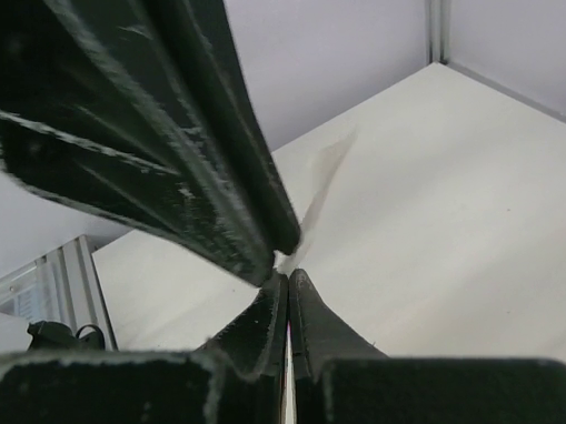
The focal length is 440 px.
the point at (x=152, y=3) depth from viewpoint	10.4 centimetres
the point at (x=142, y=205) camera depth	12.7 centimetres
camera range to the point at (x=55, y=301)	64.5 centimetres
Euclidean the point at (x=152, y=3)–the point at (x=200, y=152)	3.6 centimetres
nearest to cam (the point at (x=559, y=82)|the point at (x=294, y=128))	the point at (x=559, y=82)
